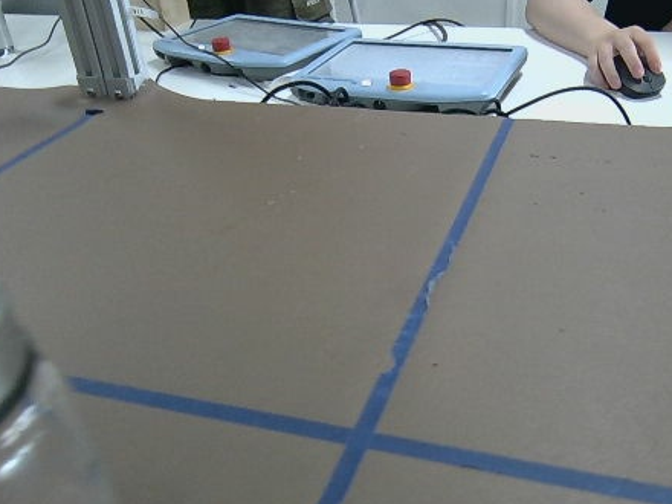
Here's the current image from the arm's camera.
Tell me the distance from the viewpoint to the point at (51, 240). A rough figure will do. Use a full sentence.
From the lens, the point at (51, 240) is about 51 cm away.
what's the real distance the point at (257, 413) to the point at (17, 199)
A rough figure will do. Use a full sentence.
Measured point to point, the point at (257, 413) and the point at (17, 199) are 33 cm apart.
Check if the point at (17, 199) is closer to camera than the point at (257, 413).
no
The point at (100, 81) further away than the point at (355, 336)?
yes
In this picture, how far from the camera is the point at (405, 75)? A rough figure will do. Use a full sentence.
The point at (405, 75) is at a depth of 93 cm.
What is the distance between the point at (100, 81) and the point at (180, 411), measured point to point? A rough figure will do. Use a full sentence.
Measured point to point, the point at (100, 81) and the point at (180, 411) are 48 cm apart.
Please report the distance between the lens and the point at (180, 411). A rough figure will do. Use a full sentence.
Looking through the camera, the point at (180, 411) is about 35 cm away.
